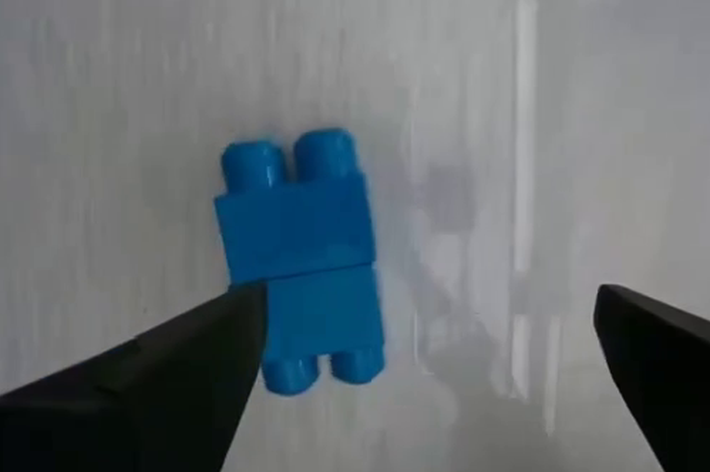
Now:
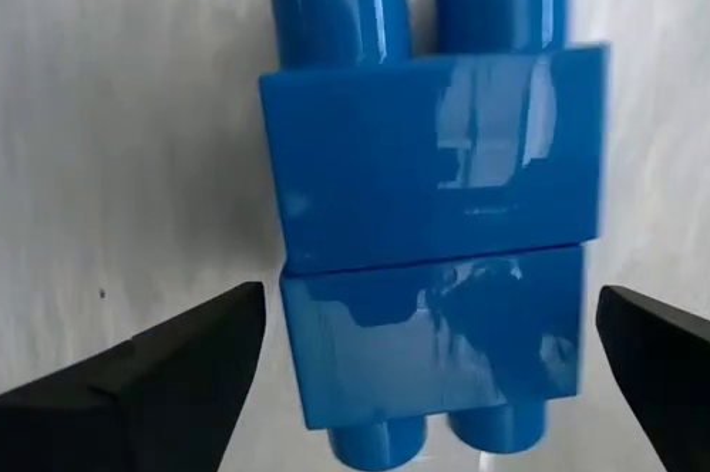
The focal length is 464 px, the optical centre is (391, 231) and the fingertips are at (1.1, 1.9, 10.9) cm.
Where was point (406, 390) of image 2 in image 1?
[301, 340]
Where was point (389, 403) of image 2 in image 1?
[292, 348]
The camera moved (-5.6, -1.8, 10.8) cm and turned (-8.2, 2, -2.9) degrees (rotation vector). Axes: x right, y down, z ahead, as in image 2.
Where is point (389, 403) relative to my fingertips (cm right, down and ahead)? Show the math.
In image 1: (292, 348)
Lens distortion: small
Corrected for the turn = (292, 348) rotated by (8.2, -2, 2.9) degrees = (274, 275)
Disparity in y = 275 - 403 = -128 px
Pixels from centre = 275 - 231 = 44 px
Depth = (focal length * move down - pixels from centre * move ahead) / disparity = (464 * (-1.8) - 44 * 10.8) / (-128) = (-835.2 - 475.2) / (-128) = -1310.4 / (-128) = 10.2 cm
Right of the camera = (x - centre x) * depth / focal length = (389 - 391) * 10.2 / 464 = 0.0 cm
Down from the camera = (y - centre y) * depth / focal length = (403 - 231) * 10.2 / 464 = 3.8 cm
From the fingertips = (right, down, depth) - fingertips = (0.0, 3.8, 10.2) - (1.1, 1.9, 10.9) = (-1.1, 1.9, -0.7) cm
Between the fingers? maybe
